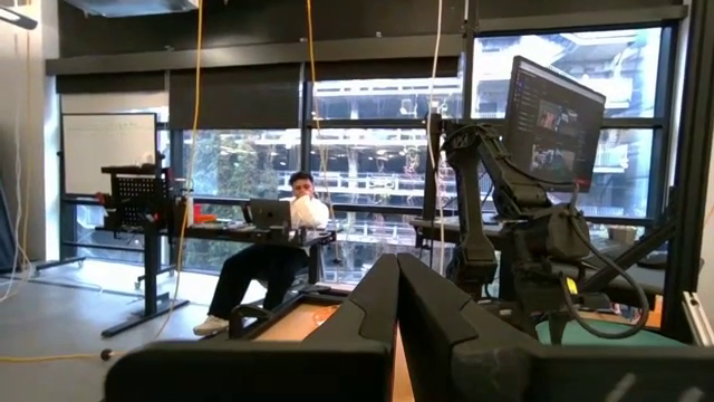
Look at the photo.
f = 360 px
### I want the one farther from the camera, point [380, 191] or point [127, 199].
Point [380, 191] is more distant.

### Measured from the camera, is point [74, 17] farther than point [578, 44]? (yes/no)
yes

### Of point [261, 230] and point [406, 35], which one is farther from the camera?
I'd go with point [406, 35].

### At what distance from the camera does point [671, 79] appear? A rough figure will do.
Its depth is about 2.7 metres.

